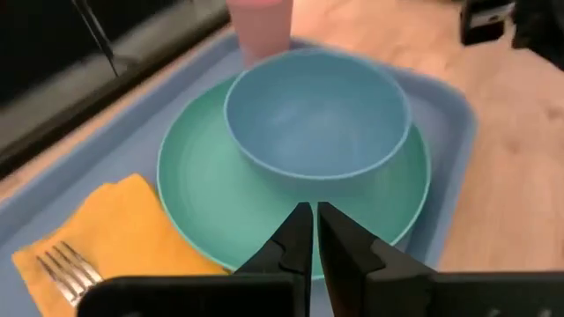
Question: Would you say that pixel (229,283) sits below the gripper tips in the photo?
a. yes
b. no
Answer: a. yes

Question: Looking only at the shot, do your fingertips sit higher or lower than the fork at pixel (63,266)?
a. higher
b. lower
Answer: a. higher

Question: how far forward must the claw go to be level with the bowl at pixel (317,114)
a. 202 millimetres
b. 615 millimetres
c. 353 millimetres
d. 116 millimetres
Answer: a. 202 millimetres

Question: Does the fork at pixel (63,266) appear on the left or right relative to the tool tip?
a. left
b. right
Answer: a. left

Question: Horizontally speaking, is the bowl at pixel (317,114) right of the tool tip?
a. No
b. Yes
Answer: b. Yes

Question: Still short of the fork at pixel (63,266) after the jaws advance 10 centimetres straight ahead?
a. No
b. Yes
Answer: a. No

